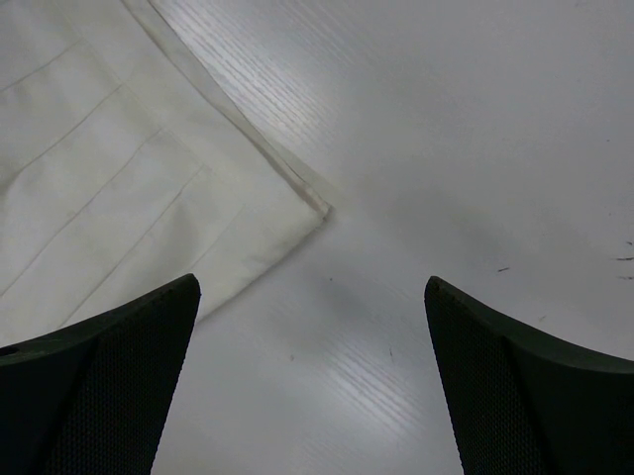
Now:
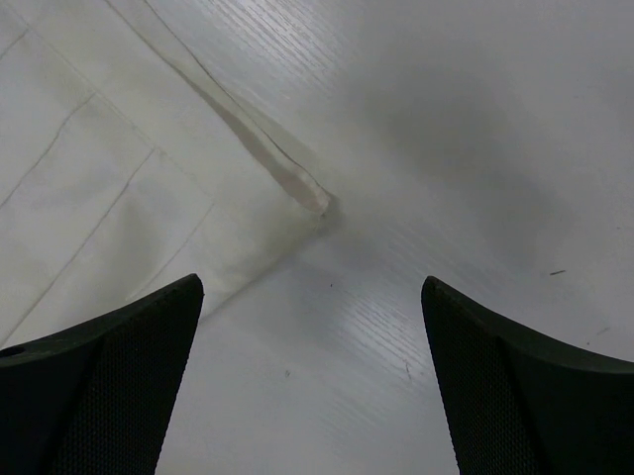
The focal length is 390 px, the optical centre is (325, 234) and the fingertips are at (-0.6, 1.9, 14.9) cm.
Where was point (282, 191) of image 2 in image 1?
[297, 196]
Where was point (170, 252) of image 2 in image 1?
[208, 245]
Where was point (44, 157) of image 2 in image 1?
[120, 172]
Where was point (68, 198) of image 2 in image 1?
[135, 202]
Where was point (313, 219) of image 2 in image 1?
[319, 218]
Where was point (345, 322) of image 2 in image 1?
[341, 311]
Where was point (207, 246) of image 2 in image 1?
[236, 240]
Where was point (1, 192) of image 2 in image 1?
[85, 197]
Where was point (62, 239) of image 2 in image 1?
[127, 233]
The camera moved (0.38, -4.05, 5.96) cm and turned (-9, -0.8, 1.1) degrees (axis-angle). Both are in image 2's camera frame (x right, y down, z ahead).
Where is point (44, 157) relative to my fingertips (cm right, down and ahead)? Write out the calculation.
Same point in image 1: (120, 172)
Lens distortion: small
Corrected for the turn = (120, 172) rotated by (9, 0.8, -1.1) degrees = (118, 112)
Shift in x = 118 − 44 = 74 px
Pixels from centre = 118 − 325 = -207 px
Depth = (focal length × move right − pixels from centre × move ahead) ÷ shift = (390 × 0.38 − (-207) × 5.96) ÷ 74 = (148.2 − (-1233.72)) ÷ 74 = 1381.92 ÷ 74 = 18.7 cm
Right of the camera ≈ -13.7 cm
Down from the camera ≈ -3.7 cm
From the fingertips = (right, down, depth) − fingertips = (-13.7, -3.7, 18.7) − (-0.6, 1.9, 14.9) = (-13.1, -5.6, 3.8) cm
Between the fingers? no
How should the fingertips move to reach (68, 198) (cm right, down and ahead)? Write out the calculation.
Same point in image 1: (135, 202)
Lens distortion: small
Corrected for the turn = (135, 202) rotated by (9, 0.8, -1.1) degrees = (136, 143)
Shift in x = 136 − 68 = 68 px
Pixels from centre = 136 − 325 = -189 px
Depth = (focal length × move right − pixels from centre × move ahead) ÷ shift = (390 × 0.38 − (-189) × 5.96) ÷ 68 = (148.2 − (-1126.44)) ÷ 68 = 1274.64 ÷ 68 = 18.7 cm
Right of the camera ≈ -12.5 cm
Down from the camera ≈ -1.8 cm
From the fingertips = (right, down, depth) − fingertips = (-12.5, -1.8, 18.7) − (-0.6, 1.9, 14.9) = (-11.9, -3.7, 3.8) cm
Between the fingers? no
